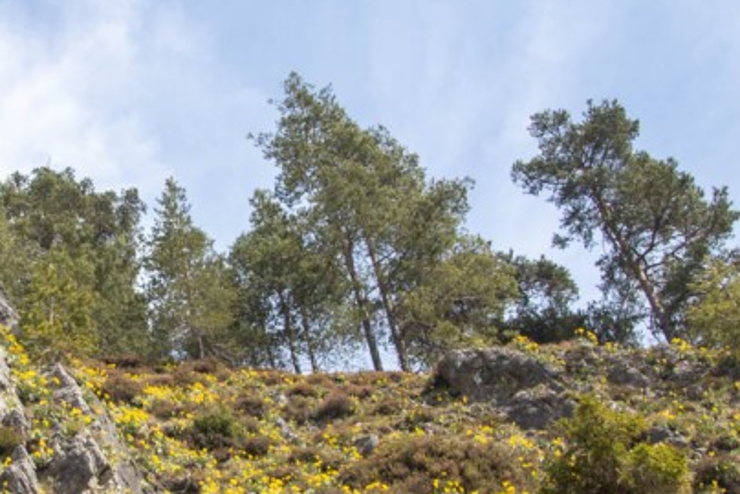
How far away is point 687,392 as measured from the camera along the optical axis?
88.7 ft

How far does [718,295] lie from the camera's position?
102 ft

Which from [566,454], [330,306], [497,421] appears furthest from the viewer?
[330,306]

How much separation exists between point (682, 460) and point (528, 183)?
30886mm

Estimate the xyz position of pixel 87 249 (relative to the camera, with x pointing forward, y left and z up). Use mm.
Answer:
(41107, 13936, -131)

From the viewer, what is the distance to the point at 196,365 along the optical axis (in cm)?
3046

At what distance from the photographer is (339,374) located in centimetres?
3188

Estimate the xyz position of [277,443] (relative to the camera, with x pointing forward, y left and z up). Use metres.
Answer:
(22.24, 2.42, -5.10)

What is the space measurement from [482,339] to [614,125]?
15025 millimetres

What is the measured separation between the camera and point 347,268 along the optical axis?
126 feet

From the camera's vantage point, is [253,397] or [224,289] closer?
[253,397]

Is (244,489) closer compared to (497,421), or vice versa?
(244,489)

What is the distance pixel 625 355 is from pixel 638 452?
16.7 meters

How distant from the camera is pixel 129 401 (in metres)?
22.6

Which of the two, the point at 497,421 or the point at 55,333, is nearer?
the point at 55,333

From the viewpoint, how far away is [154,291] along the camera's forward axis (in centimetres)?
3987

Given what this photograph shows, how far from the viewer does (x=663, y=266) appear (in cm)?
4340

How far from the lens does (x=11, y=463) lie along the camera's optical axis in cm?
1256

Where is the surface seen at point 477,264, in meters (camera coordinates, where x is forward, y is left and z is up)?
(38.24, -4.19, -0.80)

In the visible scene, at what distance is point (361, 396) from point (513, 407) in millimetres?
4906

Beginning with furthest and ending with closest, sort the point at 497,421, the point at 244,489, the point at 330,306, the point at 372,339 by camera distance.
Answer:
the point at 330,306, the point at 372,339, the point at 497,421, the point at 244,489

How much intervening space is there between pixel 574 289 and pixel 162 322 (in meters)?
22.9

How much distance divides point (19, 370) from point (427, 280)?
24053 millimetres
